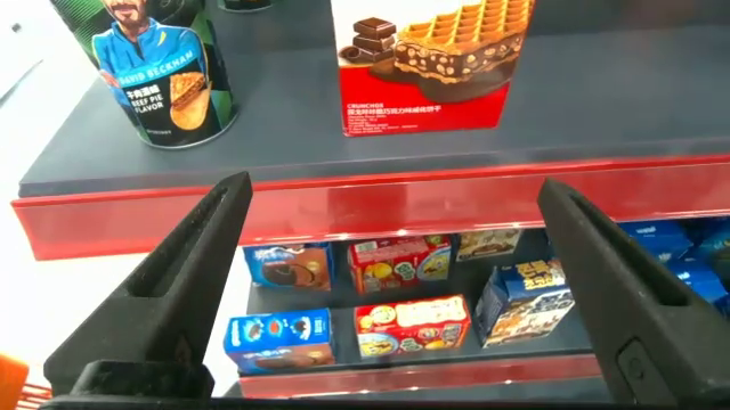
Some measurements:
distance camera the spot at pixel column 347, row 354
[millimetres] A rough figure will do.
525 millimetres
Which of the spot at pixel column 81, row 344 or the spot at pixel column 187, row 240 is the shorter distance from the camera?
The spot at pixel column 81, row 344
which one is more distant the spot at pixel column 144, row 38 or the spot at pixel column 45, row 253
The spot at pixel column 45, row 253
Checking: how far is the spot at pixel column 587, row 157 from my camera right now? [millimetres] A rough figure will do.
219 millimetres
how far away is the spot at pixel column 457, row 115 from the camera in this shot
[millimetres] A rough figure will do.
223 millimetres
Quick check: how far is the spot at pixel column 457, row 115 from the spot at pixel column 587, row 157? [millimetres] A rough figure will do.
80 millimetres
